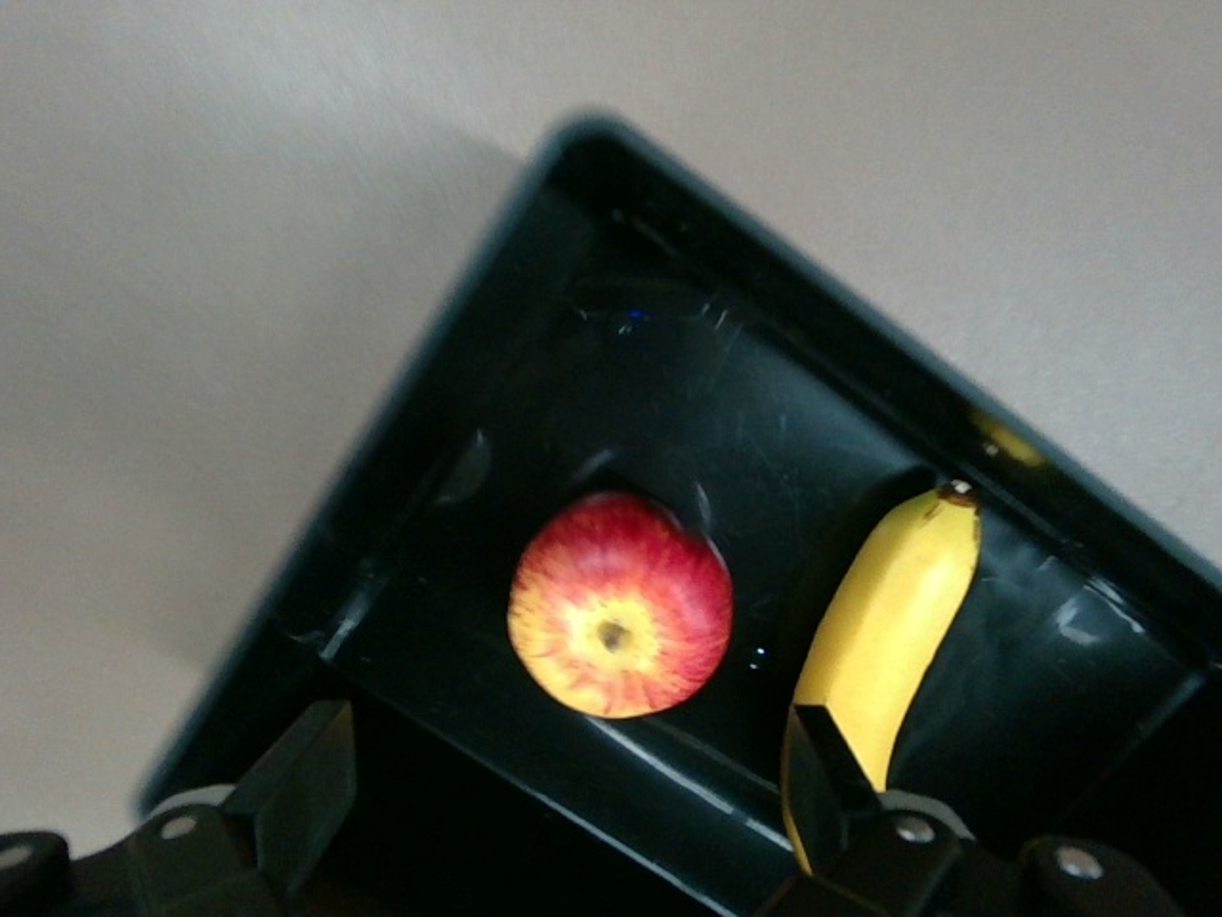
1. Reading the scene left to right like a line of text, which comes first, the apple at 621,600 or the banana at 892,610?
the apple
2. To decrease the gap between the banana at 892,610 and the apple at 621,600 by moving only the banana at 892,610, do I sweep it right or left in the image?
left
